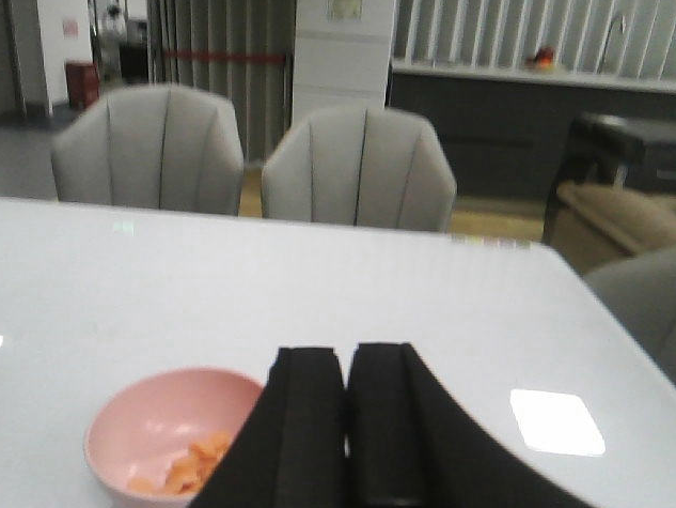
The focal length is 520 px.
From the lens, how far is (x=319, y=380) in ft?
0.336

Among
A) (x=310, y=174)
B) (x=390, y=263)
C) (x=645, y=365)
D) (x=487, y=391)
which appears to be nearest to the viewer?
(x=487, y=391)

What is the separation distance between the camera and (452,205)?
4.125 ft

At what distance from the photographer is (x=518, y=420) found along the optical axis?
0.508m

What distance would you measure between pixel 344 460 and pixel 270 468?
0.013 meters

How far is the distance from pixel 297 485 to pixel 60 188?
1438 millimetres

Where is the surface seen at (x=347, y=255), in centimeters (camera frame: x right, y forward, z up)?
(1.5, 83.1, -0.2)

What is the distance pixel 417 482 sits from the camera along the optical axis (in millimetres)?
80

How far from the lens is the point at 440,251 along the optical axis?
0.872m

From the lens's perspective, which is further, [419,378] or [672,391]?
[672,391]

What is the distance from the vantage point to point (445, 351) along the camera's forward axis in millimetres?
606

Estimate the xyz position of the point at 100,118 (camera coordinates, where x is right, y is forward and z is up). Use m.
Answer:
(-0.608, 1.346, 0.348)

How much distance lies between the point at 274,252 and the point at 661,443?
0.541 meters

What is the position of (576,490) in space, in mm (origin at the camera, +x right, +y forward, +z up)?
(193, 436, -191)

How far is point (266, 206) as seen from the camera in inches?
50.66

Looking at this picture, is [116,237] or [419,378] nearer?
[419,378]

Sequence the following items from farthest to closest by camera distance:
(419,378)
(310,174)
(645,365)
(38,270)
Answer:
1. (310,174)
2. (38,270)
3. (645,365)
4. (419,378)

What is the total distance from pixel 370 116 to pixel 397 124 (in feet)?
0.259

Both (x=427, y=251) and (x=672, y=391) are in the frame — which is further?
(x=427, y=251)

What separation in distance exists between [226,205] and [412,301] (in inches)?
29.00

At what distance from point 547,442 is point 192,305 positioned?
419 millimetres

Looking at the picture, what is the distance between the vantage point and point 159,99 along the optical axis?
4.570 feet

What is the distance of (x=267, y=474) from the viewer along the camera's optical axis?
7.6 cm
